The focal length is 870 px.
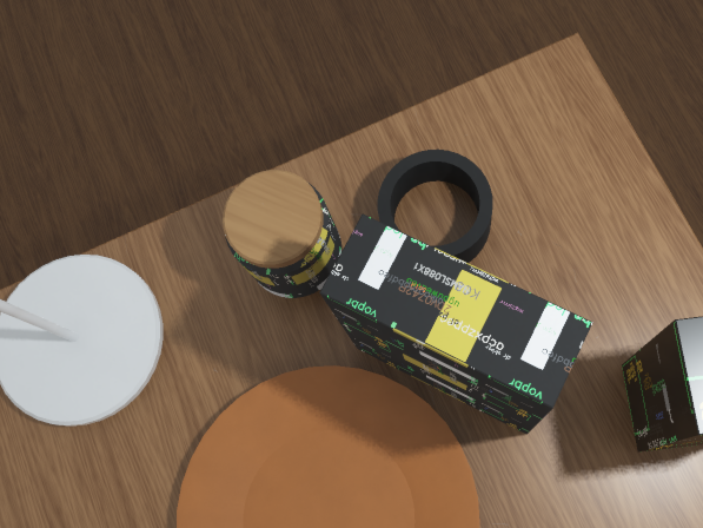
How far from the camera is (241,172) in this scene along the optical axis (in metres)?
1.825

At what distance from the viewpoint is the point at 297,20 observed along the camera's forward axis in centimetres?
190.5

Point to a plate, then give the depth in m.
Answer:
[327, 503], 0.723 m

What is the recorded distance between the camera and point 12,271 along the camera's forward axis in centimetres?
182.8

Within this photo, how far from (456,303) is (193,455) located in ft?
1.008

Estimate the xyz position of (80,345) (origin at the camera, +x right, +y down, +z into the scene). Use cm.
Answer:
(-23.9, 7.2, 77.5)

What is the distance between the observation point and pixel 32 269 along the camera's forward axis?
1.824 m

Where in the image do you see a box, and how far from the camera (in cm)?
(453, 324), 53.8 cm

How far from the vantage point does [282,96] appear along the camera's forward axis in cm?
186.1

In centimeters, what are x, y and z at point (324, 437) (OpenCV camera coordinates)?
(-2.3, 14.7, 73.7)

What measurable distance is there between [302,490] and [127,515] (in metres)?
0.151

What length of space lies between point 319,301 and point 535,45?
1232 mm

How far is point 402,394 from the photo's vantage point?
0.726 meters

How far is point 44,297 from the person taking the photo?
79.1cm

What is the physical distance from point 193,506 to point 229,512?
0.097 feet

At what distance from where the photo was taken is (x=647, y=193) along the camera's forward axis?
76.3cm

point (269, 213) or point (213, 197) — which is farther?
point (213, 197)
